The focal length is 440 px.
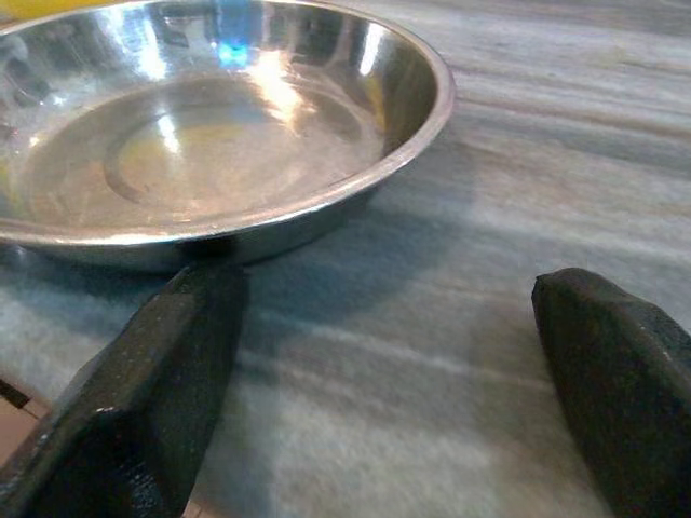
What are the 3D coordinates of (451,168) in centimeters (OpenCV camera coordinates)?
(3.8, -2.9, 15.2)

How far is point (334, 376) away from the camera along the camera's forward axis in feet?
0.308

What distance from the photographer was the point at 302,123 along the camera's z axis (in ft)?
0.558

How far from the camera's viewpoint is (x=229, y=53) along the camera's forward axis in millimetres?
190

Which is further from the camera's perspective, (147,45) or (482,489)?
(147,45)

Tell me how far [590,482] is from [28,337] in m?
0.122

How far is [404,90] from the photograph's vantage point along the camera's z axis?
152 millimetres

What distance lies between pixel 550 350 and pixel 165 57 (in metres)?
0.187

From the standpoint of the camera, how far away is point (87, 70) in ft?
0.573

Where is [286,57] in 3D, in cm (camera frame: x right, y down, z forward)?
(-2.5, -8.3, 18.7)

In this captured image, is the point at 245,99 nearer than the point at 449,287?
No

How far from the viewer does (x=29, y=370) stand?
0.312 ft

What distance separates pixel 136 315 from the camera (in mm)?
70

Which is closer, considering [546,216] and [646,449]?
[646,449]

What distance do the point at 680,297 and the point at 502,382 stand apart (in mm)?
58

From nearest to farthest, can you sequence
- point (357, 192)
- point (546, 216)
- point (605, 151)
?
point (357, 192)
point (546, 216)
point (605, 151)

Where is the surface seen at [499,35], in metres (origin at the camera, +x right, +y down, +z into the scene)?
(0.092, -0.128, 0.256)

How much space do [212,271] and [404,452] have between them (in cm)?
5.1

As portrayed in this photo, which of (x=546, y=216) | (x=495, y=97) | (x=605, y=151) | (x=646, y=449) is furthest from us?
(x=495, y=97)

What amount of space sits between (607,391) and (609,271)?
58 millimetres

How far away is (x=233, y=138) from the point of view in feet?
0.540

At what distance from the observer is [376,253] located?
0.122m
